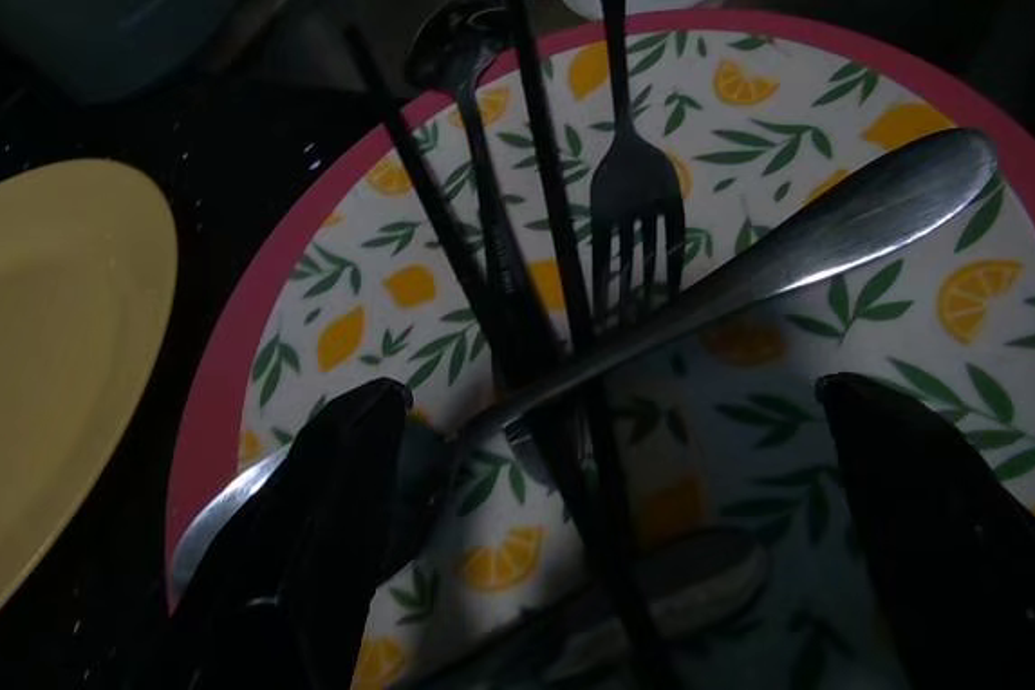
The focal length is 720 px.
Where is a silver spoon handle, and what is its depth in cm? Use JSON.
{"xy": [904, 194], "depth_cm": 14.8}
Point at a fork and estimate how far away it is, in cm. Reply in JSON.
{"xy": [634, 192], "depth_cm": 18.8}
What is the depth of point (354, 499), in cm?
8.5
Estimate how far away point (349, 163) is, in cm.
22.5
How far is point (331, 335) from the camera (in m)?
0.193
